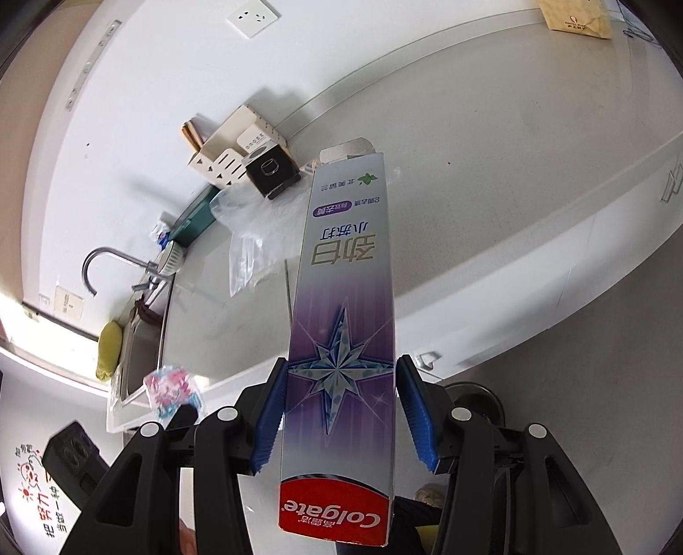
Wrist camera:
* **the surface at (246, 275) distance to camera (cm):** 45.6
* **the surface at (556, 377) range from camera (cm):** 66.9
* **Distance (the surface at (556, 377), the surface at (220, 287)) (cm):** 104.8
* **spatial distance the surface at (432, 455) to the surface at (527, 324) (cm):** 68.8
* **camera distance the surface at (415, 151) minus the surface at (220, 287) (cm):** -15.3
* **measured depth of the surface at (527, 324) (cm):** 57.9
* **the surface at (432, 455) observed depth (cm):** 6.6
